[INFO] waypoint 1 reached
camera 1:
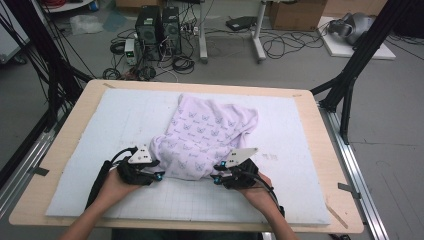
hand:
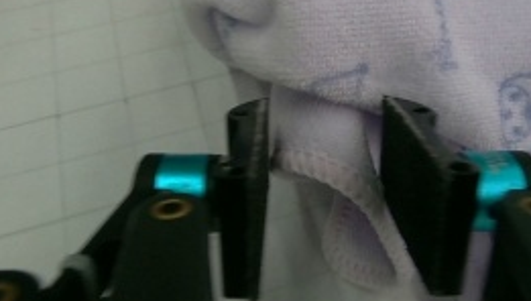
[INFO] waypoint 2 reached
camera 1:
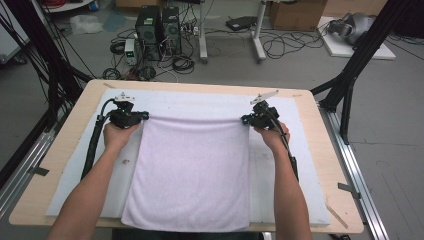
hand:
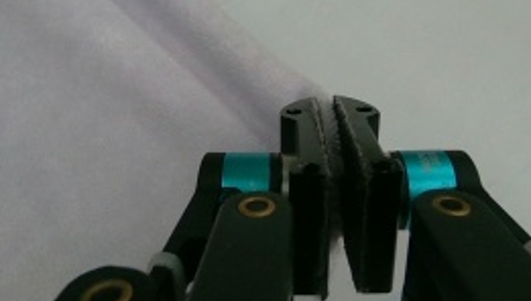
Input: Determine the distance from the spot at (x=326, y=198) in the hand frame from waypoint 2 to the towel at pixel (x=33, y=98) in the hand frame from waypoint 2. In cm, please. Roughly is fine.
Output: 13
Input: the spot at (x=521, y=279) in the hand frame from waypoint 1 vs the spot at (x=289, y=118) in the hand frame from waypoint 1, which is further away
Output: spot at (x=289, y=118) in the hand frame from waypoint 1
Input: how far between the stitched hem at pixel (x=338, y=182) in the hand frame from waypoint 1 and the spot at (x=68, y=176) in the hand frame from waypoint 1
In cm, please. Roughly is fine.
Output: 9
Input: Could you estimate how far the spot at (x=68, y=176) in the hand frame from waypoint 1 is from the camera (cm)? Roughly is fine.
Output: 14
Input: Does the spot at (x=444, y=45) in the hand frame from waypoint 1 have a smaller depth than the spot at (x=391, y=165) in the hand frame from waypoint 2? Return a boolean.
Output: False
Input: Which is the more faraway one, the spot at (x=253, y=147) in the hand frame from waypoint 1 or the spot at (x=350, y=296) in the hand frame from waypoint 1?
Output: spot at (x=350, y=296) in the hand frame from waypoint 1
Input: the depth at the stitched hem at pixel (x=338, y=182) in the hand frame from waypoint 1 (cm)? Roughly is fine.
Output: 10
